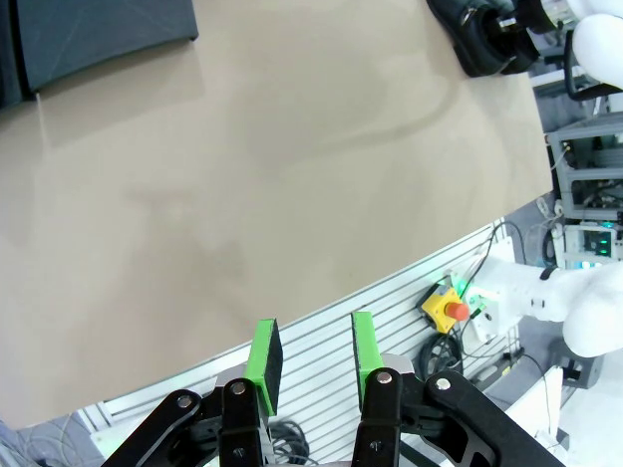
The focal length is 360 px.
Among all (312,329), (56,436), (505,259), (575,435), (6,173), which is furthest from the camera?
(575,435)

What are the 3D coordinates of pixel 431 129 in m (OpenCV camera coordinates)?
(0.205, -0.179, 0.583)

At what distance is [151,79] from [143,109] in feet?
0.138

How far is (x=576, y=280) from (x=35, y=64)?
91.8 centimetres

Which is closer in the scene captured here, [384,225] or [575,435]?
[384,225]

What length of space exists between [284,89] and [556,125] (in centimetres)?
238.6

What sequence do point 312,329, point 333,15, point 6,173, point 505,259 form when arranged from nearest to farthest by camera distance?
point 6,173, point 333,15, point 312,329, point 505,259

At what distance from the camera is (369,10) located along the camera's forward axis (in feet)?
1.718

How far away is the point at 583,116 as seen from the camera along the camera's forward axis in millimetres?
2196

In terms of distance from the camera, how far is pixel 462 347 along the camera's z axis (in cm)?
79.9

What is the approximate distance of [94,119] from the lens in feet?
1.257

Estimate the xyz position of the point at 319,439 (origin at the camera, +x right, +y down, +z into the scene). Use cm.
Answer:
(1.7, 44.3, 69.2)

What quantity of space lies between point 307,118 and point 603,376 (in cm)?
331.3

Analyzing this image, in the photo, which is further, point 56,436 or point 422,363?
point 56,436

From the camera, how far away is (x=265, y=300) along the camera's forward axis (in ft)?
1.602

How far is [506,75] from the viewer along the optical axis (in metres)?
0.664

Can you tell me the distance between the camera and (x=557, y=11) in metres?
0.382

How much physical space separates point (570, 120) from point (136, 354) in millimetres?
2917

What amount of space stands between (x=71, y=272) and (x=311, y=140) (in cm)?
37.0

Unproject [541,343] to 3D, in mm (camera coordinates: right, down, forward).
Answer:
(1635, 772, 2121)

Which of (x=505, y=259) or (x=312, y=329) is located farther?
(x=505, y=259)

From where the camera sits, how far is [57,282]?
376 millimetres

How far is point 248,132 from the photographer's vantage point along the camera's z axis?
1.522 feet
